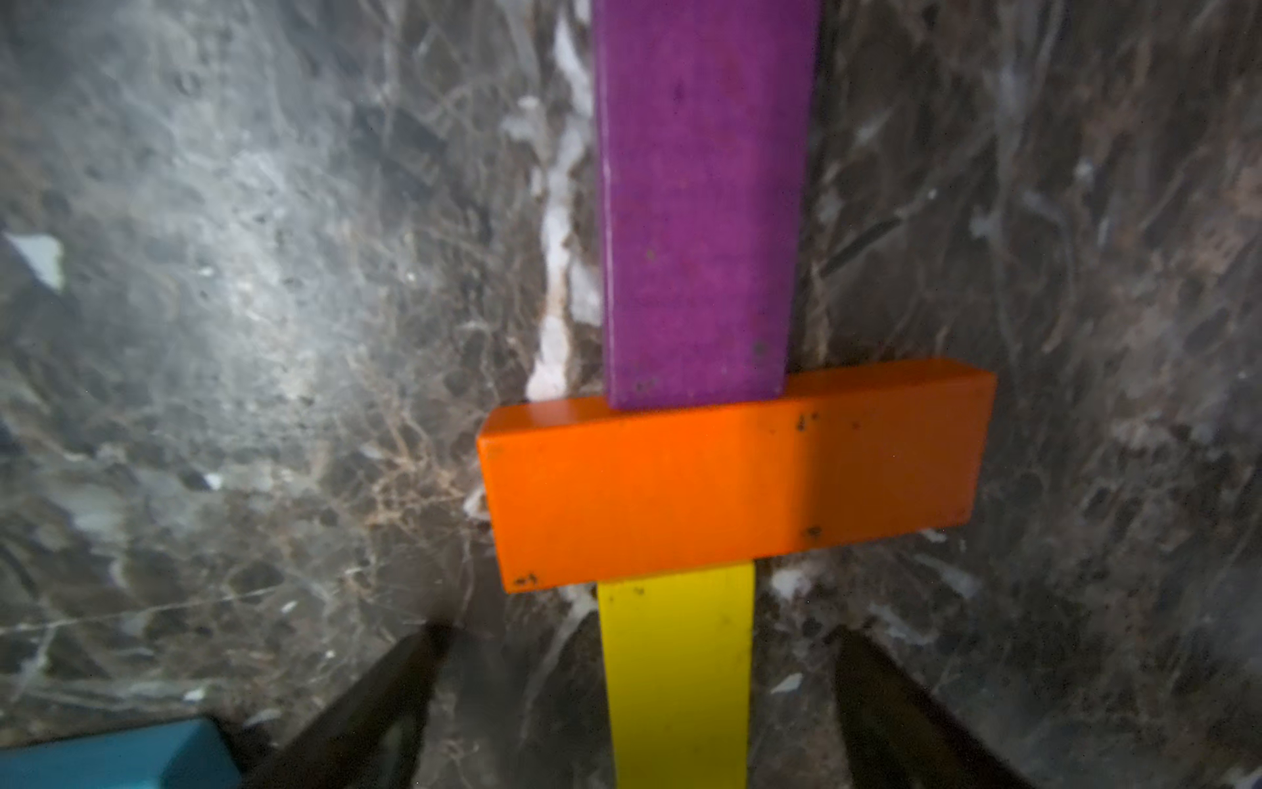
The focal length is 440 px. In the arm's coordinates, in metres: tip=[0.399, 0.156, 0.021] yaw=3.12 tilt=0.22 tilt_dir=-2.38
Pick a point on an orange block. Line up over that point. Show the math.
Orange block: at (737, 471)
Where the gripper would land: (627, 657)
Error right in the image: about 0.017 m
Error up in the image: about 0.044 m
Image right, in the arm's axes = (cos(yaw), sin(yaw)) = (cos(3.12), sin(3.12)) = (-1.000, 0.022)
Image up, in the arm's axes = (-sin(yaw), cos(yaw)) = (-0.022, -1.000)
Move = error right * image right + error up * image up = 0.017 * (-1.000, 0.022) + 0.044 * (-0.022, -1.000) = (-0.018, -0.044) m
New position = tip + move = (0.399, 0.156) + (-0.018, -0.044) = (0.381, 0.112) m
Length of the move = sqrt((-0.018)^2 + (-0.044)^2) = 0.048 m
Lined up already (within 0.02 m)? 0.048 >= 0.02, so no
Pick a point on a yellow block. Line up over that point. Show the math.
Yellow block: at (675, 675)
Where the gripper would land: (627, 657)
Error right in the image: about 0.008 m
Error up in the image: about 0.003 m
Image right, in the arm's axes = (cos(yaw), sin(yaw)) = (cos(3.12), sin(3.12)) = (-1.000, 0.022)
Image up, in the arm's axes = (-sin(yaw), cos(yaw)) = (-0.022, -1.000)
Move = error right * image right + error up * image up = 0.008 * (-1.000, 0.022) + 0.003 * (-0.022, -1.000) = (-0.008, -0.003) m
New position = tip + move = (0.399, 0.156) + (-0.008, -0.003) = (0.391, 0.153) m
Length of the move = sqrt((-0.008)^2 + (-0.003)^2) = 0.009 m
Lined up already (within 0.02 m)? 0.009 < 0.02, so yes
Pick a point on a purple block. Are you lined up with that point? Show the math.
Purple block: at (698, 205)
Where the gripper would land: (627, 657)
Error right in the image: about 0.008 m
Error up in the image: about 0.083 m
Image right, in the arm's axes = (cos(yaw), sin(yaw)) = (cos(3.12), sin(3.12)) = (-1.000, 0.022)
Image up, in the arm's axes = (-sin(yaw), cos(yaw)) = (-0.022, -1.000)
Move = error right * image right + error up * image up = 0.008 * (-1.000, 0.022) + 0.083 * (-0.022, -1.000) = (-0.010, -0.083) m
New position = tip + move = (0.399, 0.156) + (-0.010, -0.083) = (0.389, 0.073) m
Length of the move = sqrt((-0.010)^2 + (-0.083)^2) = 0.084 m
Lined up (within 0.02 m)? 0.084 >= 0.02, so no
